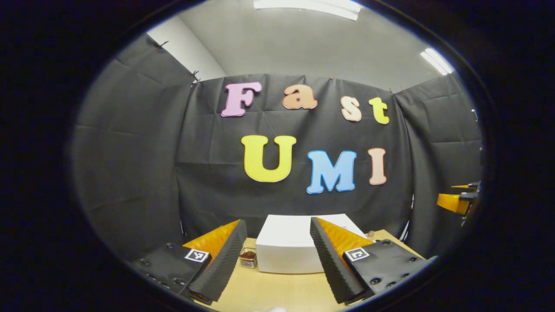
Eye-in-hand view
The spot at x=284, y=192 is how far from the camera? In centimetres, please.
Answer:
86.5 centimetres.
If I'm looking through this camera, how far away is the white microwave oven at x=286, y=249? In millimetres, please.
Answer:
406 millimetres.
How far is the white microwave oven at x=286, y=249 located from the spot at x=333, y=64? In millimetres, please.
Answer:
2691 millimetres.
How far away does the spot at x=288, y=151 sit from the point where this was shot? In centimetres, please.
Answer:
90.0 centimetres.
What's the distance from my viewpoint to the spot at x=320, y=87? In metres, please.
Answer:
0.991 metres.
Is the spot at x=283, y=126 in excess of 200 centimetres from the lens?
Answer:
No.
